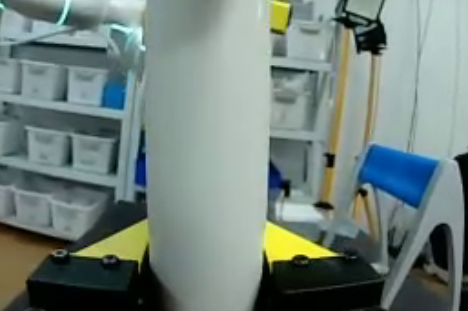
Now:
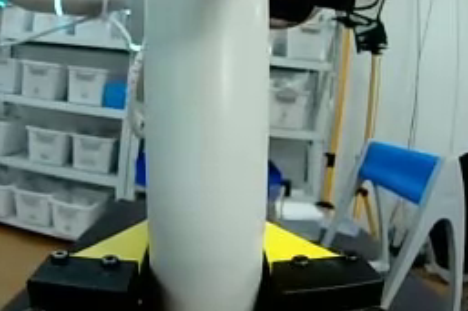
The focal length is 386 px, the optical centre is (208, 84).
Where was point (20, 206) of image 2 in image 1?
[20, 206]
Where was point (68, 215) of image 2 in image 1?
[67, 215]
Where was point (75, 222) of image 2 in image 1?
[75, 223]
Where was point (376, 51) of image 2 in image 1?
[375, 52]
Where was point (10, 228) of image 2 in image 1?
[9, 228]
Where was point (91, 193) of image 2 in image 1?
[91, 193]
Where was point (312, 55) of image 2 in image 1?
[311, 55]
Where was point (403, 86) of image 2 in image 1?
[402, 87]
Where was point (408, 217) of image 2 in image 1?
[408, 218]
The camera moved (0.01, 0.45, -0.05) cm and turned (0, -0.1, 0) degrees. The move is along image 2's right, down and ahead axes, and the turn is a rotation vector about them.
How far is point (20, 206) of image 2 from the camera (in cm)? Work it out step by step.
Same point in image 1: (20, 206)
Lens distortion: too large to triangulate
Depth: about 222.4 cm
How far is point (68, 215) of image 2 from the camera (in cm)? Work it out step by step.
Same point in image 1: (67, 215)
Lens distortion: too large to triangulate
Depth: about 218.6 cm
